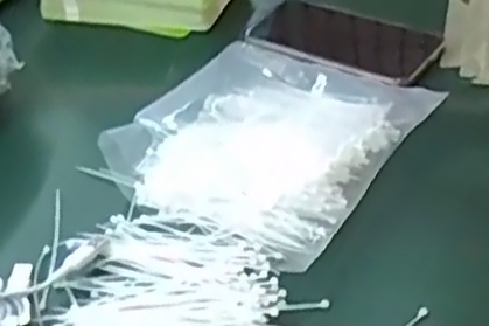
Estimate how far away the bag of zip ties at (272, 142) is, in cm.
57.8
